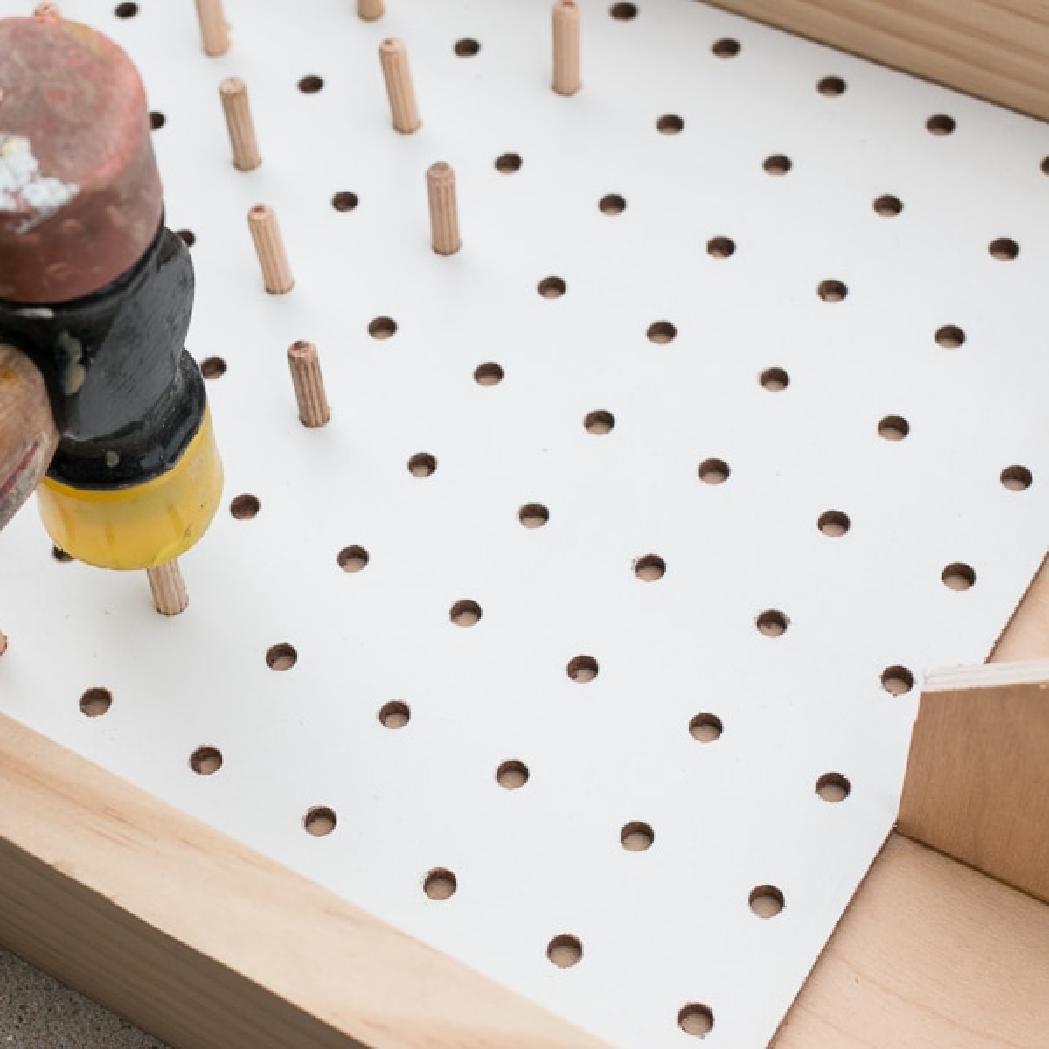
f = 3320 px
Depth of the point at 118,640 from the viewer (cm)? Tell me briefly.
Maybe 95.9 cm.
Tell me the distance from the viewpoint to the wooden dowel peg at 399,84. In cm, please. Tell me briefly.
Looks like 103.6 cm.
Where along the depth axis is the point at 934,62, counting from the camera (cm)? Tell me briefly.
About 102.2 cm from the camera.
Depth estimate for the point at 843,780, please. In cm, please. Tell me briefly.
91.2 cm.
